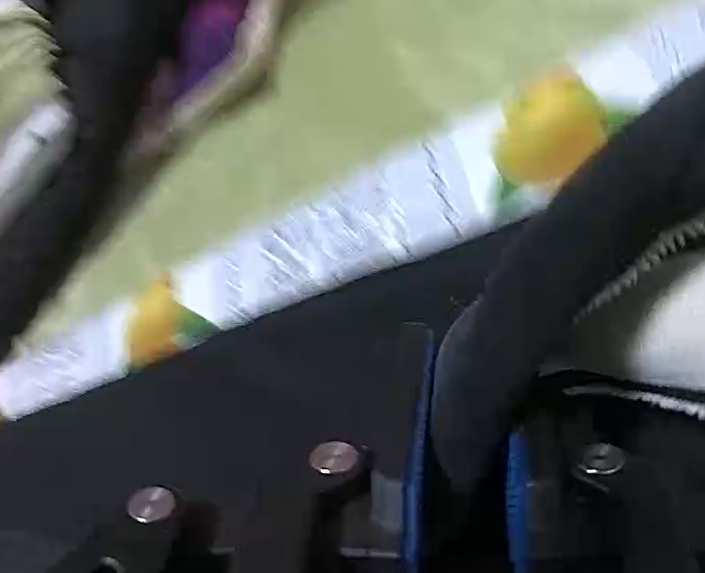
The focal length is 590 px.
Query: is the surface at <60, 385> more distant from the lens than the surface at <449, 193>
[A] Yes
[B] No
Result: [A]
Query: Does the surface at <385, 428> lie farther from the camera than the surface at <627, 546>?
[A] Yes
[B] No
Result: [A]
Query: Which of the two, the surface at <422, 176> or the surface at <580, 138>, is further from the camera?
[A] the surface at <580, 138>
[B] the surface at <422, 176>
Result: [B]
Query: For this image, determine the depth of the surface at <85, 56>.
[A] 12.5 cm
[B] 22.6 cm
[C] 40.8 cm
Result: [C]
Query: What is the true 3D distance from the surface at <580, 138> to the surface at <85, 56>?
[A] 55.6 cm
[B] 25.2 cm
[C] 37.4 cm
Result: [C]
